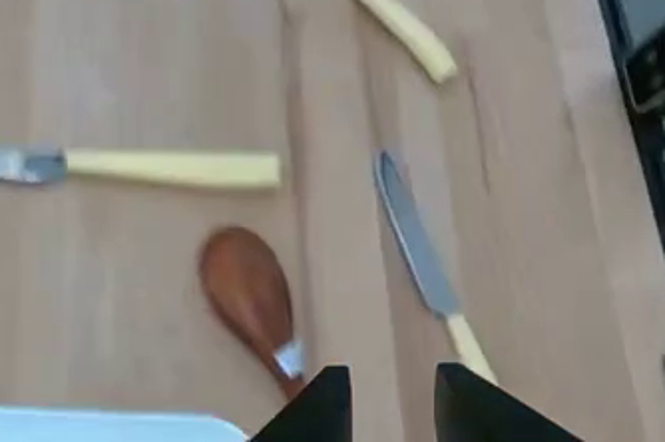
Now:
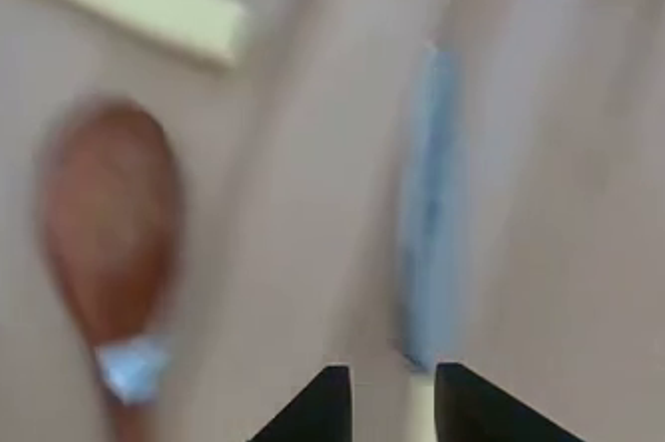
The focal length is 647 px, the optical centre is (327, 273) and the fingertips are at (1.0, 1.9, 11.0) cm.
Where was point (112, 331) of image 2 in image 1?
[273, 343]
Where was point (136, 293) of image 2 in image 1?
[282, 319]
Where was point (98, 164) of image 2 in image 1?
[229, 258]
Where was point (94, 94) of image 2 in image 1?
[212, 226]
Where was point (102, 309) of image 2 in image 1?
[264, 332]
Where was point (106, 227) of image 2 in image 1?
[250, 286]
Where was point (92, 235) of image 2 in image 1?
[241, 297]
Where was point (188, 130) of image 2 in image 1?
[266, 229]
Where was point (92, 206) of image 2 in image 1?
[233, 282]
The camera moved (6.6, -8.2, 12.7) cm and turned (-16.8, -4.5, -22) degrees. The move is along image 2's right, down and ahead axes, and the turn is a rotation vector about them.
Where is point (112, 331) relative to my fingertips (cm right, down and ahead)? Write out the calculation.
Same point in image 1: (273, 343)
Lens distortion: small
Corrected for the turn = (273, 343) rotated by (16.8, 4.5, 22) degrees = (337, 140)
Disparity in x = 337 − 112 = 225 px
Pixels from centre = 337 − 327 = 10 px
Depth = (focal length × move right − pixels from centre × move ahead) ÷ disparity = (647 × 6.6 − 10 × 12.7) ÷ 225 = (4270.2 − 127) ÷ 225 = 4143.2 ÷ 225 = 18.4 cm
Right of the camera = (x − centre x) × depth ÷ focal length = (112 − 327) × 18.4 ÷ 647 = -6.1 cm
Down from the camera = (y − centre y) × depth ÷ focal length = (331 − 273) × 18.4 ÷ 647 = 1.6 cm
From the fingertips = (right, down, depth) − fingertips = (-6.1, 1.6, 18.4) − (1.0, 1.9, 11.0) = (-7.1, -0.3, 7.4) cm
Between the fingers? no
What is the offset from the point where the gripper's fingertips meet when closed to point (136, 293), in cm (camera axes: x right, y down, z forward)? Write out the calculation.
Same point in image 1: (282, 319)
Lens distortion: small
Corrected for the turn = (282, 319) rotated by (16.8, 4.5, 22) degrees = (354, 121)
Disparity in x = 354 − 136 = 218 px
Pixels from centre = 354 − 327 = 27 px
Depth = (focal length × move right − pixels from centre × move ahead) ÷ disparity = (647 × 6.6 − 27 × 12.7) ÷ 218 = (4270.2 − 342.9) ÷ 218 = 3927.3 ÷ 218 = 18.0 cm
Right of the camera = (x − centre x) × depth ÷ focal length = (136 − 327) × 18.0 ÷ 647 = -5.3 cm
Down from the camera = (y − centre y) × depth ÷ focal length = (293 − 273) × 18.0 ÷ 647 = 0.6 cm
From the fingertips = (right, down, depth) − fingertips = (-5.3, 0.6, 18.0) − (1.0, 1.9, 11.0) = (-6.3, -1.3, 7.0) cm
Between the fingers? no
